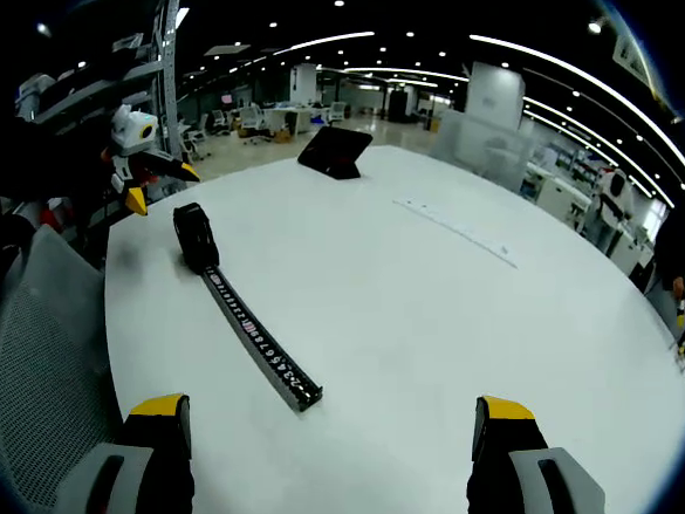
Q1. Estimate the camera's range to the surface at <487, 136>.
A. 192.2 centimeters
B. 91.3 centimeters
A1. B. 91.3 centimeters

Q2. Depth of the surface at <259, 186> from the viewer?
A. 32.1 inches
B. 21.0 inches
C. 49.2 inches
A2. B. 21.0 inches

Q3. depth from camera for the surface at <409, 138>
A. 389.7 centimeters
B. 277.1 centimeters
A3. A. 389.7 centimeters

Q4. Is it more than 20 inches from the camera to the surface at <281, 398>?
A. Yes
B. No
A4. B. No

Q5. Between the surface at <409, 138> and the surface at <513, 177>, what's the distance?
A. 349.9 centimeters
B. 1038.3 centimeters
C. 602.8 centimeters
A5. A. 349.9 centimeters

